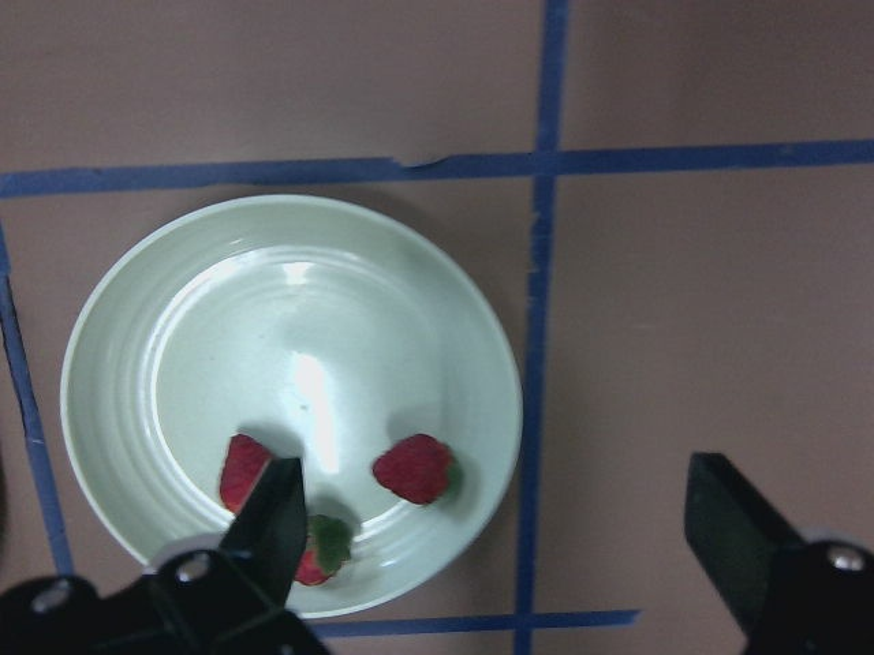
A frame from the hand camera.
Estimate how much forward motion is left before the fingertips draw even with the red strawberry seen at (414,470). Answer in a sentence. The fingertips would come level with the red strawberry seen at (414,470) after a forward move of 11 centimetres.
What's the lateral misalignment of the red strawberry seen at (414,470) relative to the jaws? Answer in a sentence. To line the gripper up with the red strawberry seen at (414,470), it needs to move 3 centimetres left.
